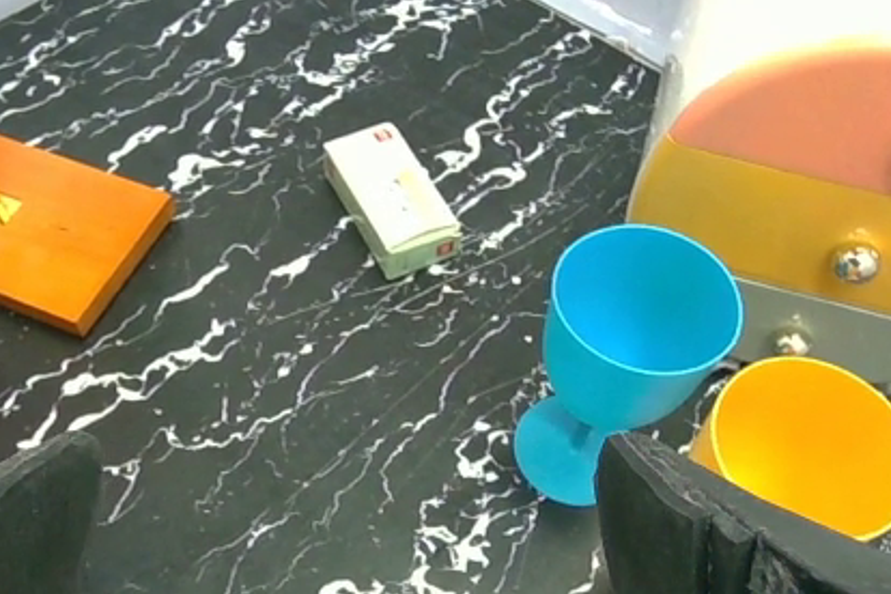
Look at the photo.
[request] Which direction in the image, down or up, should the small white box at pixel (x=407, y=227) be moved toward the blue goblet?
[reply] down
[request] Which way must the small white box at pixel (x=407, y=227) move to reach the blue goblet, left or right?
[reply] right
[request] Is the small white box at pixel (x=407, y=227) wider than 10 cm across? Answer yes or no.
[reply] no
